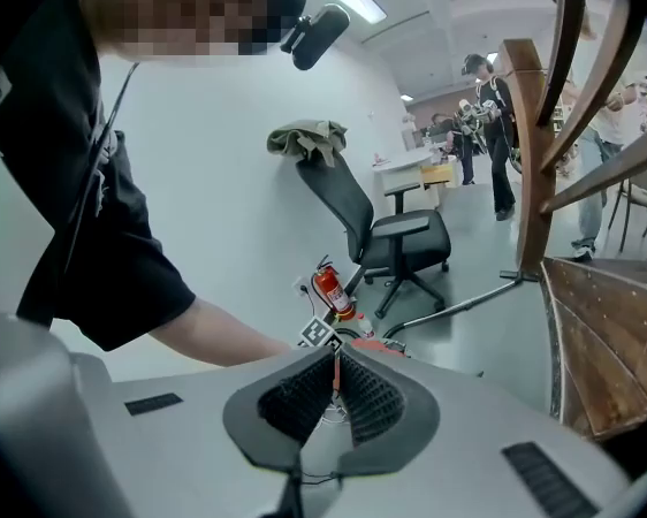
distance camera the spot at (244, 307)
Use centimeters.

Estimated at 80.5 centimeters.

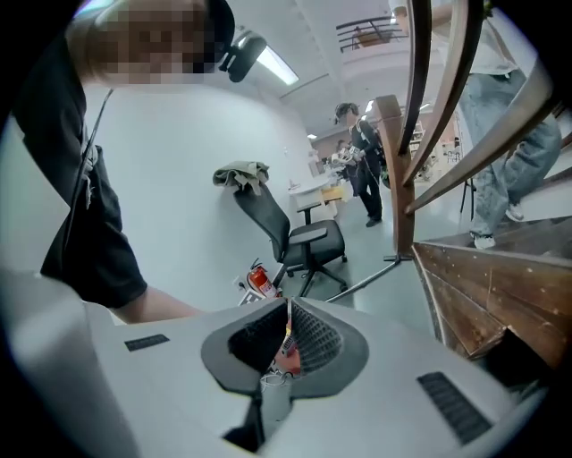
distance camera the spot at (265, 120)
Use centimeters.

Estimated at 161.5 centimeters.

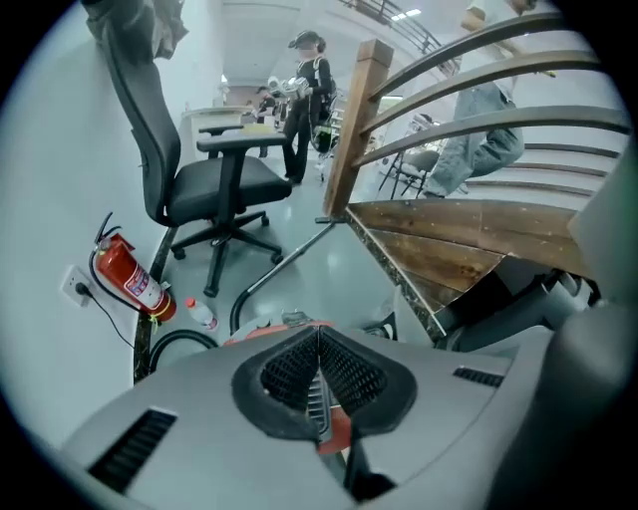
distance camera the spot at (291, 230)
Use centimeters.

Estimated at 109.5 centimeters.

